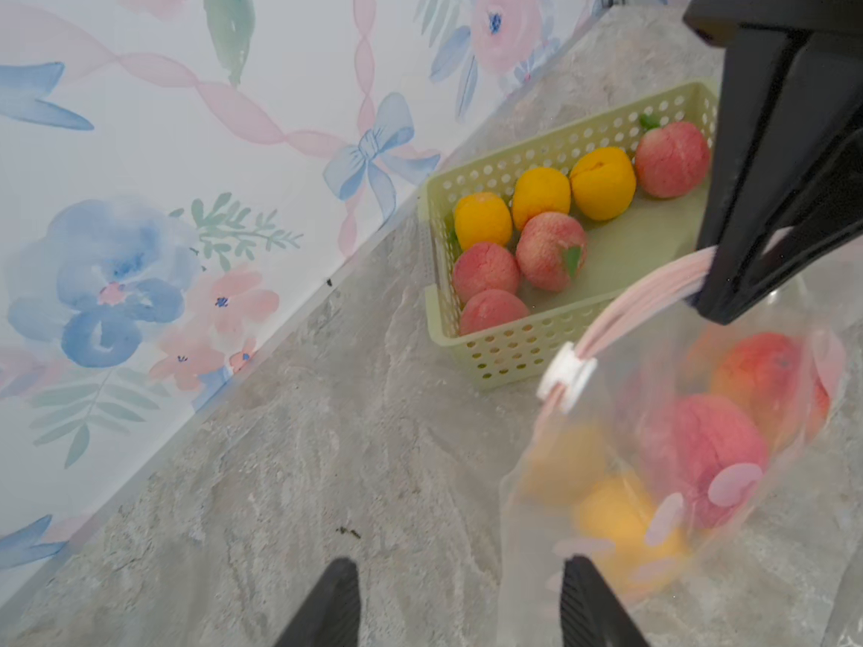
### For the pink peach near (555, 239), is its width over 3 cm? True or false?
true

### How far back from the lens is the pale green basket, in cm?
about 48.1 cm

